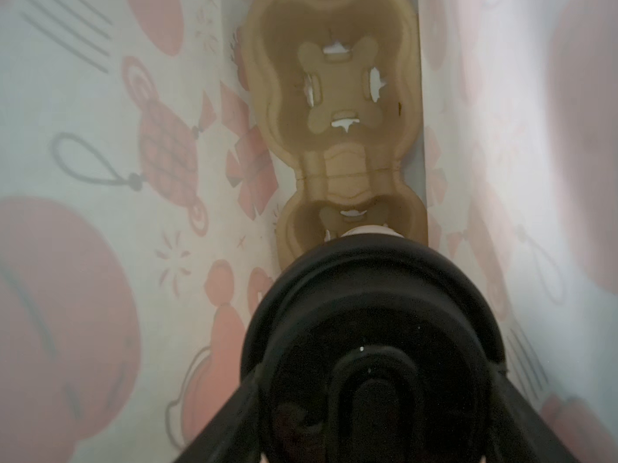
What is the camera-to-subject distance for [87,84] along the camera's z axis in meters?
0.09

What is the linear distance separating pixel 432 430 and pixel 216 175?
12.5 cm

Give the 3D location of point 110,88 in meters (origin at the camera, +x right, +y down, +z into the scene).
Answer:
(-0.055, -0.039, 0.093)

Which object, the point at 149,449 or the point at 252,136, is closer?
the point at 149,449

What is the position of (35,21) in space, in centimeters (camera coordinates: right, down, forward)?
(-6.0, -4.4, 7.6)

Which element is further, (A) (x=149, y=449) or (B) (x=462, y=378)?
(A) (x=149, y=449)

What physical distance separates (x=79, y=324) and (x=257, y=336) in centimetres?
4.3

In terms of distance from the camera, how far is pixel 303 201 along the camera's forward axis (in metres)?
0.20

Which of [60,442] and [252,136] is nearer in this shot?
[60,442]

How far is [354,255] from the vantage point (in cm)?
9.2

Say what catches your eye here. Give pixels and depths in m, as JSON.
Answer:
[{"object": "brown pulp cup holder", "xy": [334, 95], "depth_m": 0.197}]

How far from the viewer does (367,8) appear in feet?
0.53

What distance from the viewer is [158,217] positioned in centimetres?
10.9

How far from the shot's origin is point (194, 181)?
0.13 meters

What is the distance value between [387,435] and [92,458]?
73mm

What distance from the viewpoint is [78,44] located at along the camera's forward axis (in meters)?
0.09

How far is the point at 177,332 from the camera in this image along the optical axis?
11.4cm
